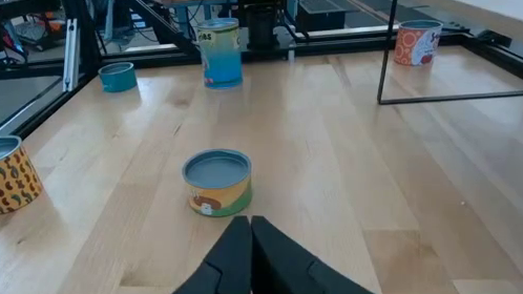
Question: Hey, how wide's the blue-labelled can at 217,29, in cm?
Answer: 6.3 cm

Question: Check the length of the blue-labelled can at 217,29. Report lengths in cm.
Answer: 10.6 cm

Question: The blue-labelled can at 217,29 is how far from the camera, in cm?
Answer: 51.9 cm

